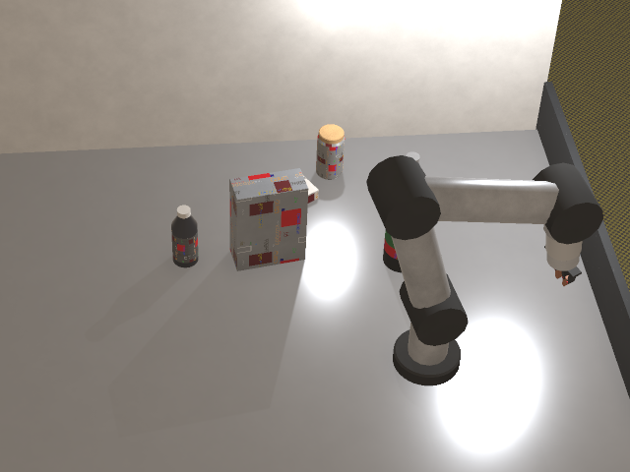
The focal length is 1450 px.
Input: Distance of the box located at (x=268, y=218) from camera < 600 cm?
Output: Yep.
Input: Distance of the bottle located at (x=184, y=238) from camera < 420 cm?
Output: Yep.
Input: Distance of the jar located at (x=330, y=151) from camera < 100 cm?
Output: Nope.
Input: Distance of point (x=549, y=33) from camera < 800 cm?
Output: Yep.
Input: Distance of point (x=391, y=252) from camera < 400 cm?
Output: Yep.
